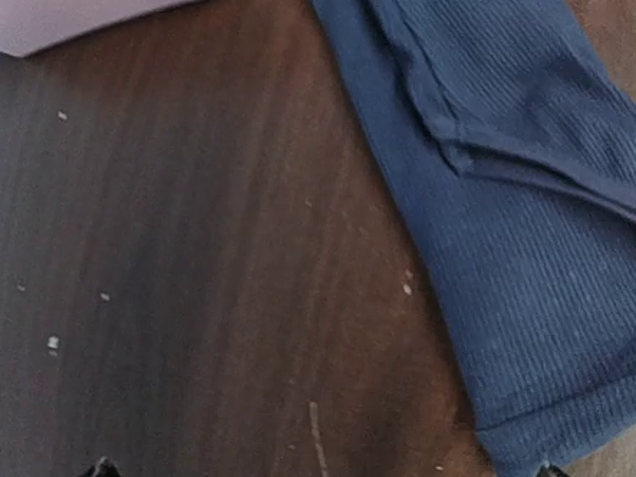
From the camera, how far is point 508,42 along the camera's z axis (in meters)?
0.153

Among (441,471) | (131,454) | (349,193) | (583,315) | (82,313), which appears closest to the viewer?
(583,315)

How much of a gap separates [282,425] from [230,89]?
0.150 meters

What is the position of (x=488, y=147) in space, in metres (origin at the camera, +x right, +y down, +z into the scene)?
(0.057, -0.031, 0.153)

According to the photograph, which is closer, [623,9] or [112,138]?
[623,9]

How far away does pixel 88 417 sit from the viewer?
0.232 metres

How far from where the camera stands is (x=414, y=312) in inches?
6.73

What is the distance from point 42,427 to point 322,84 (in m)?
0.254

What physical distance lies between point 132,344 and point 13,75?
9.54 inches

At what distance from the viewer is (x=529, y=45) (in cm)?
15.0

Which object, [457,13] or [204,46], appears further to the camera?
[204,46]

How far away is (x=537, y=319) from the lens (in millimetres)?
144

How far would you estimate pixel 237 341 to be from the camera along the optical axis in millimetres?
199

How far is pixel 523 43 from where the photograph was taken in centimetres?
15.1

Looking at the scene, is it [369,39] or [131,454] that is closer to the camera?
[369,39]

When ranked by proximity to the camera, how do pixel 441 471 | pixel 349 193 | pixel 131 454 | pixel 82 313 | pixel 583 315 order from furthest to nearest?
pixel 82 313 > pixel 131 454 > pixel 349 193 > pixel 441 471 > pixel 583 315

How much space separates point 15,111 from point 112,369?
0.209m

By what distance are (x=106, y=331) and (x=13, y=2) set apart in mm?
188

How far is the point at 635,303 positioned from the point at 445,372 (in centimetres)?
7.0

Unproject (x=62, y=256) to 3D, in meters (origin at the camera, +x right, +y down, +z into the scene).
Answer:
(-0.147, 0.010, 0.252)

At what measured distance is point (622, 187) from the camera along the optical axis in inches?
5.29

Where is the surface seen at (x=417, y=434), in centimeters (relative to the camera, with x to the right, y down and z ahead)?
(3.6, 7.2, 16.5)

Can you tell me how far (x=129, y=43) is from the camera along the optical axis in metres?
0.251
